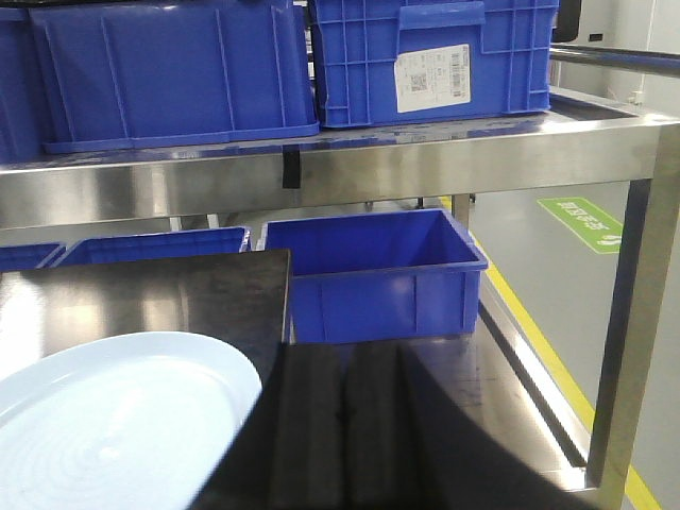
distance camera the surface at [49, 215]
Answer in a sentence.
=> From the viewpoint of this photo, the surface at [49, 215] is 53.4 centimeters away.
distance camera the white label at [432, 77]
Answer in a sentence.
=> From the viewpoint of this photo, the white label at [432, 77] is 69.8 centimeters away.
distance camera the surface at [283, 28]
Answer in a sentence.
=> From the viewpoint of this photo, the surface at [283, 28] is 66.3 centimeters away.
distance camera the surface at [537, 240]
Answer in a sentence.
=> From the viewpoint of this photo, the surface at [537, 240] is 263.7 centimeters away.
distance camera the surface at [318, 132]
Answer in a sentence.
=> From the viewpoint of this photo, the surface at [318, 132] is 69.9 centimeters away.
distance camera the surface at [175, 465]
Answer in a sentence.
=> From the viewpoint of this photo, the surface at [175, 465] is 28.4 centimeters away.
